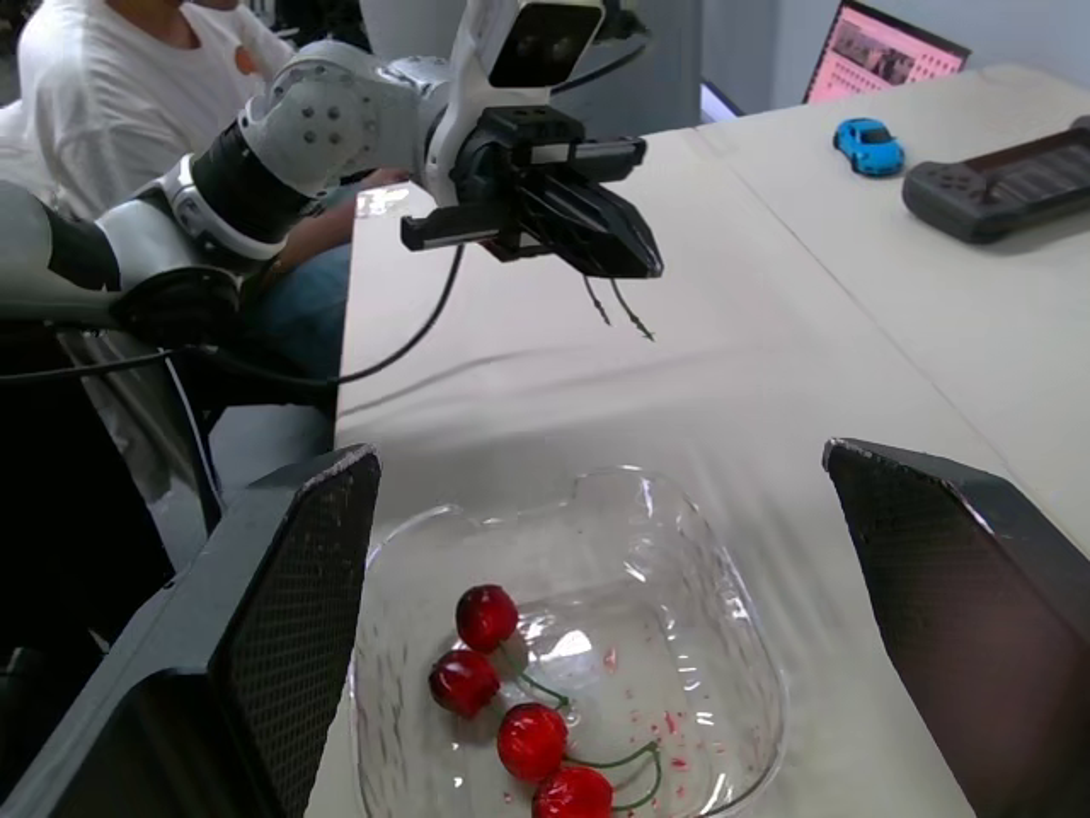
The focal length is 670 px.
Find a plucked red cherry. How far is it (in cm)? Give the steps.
Position in the image: (532, 740)
Opposite edges: (498, 735), (564, 749)
Apparent size = √((564 - 498)² + (749 - 735)²) = 67 px
Physical size ≈ 2.8 cm
Depth = focal length × physical size / apparent size = 670 × 2.8 / 67 = 28.0 cm
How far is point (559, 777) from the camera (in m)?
0.270
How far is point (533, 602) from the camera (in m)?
0.347
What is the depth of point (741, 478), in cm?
38.2
